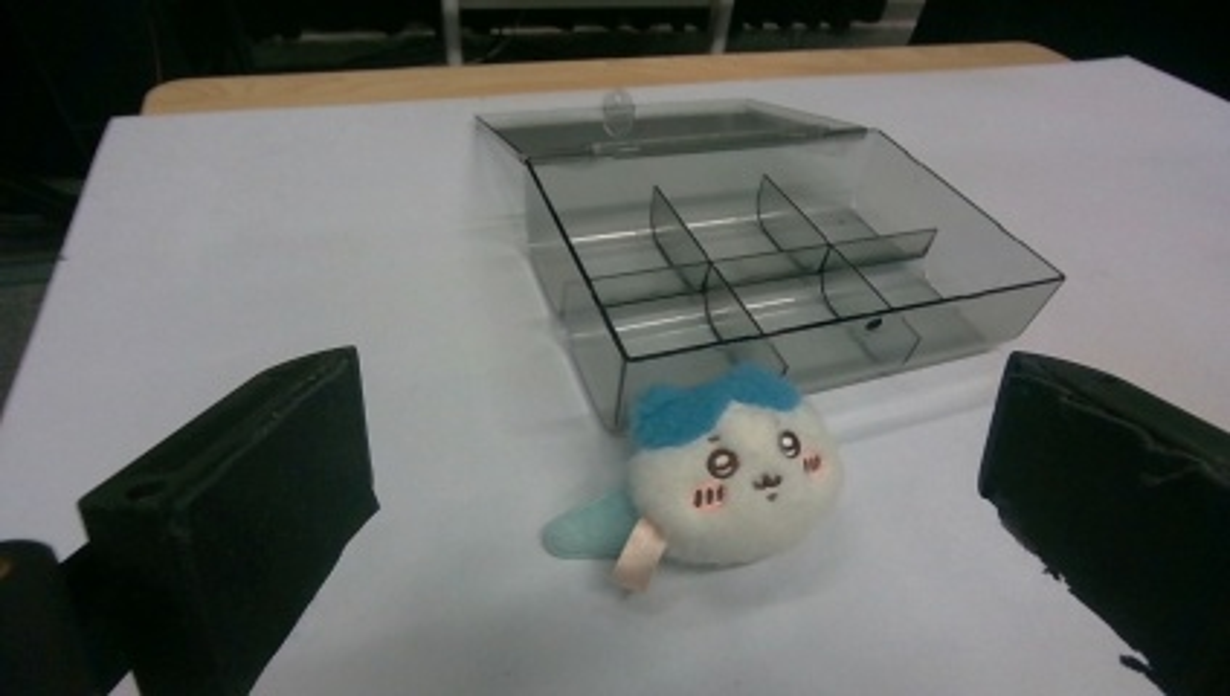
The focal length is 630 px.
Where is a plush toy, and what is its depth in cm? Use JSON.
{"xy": [732, 488], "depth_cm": 17.3}
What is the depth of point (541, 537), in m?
0.192
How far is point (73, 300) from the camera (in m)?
0.244
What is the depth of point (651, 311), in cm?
26.0
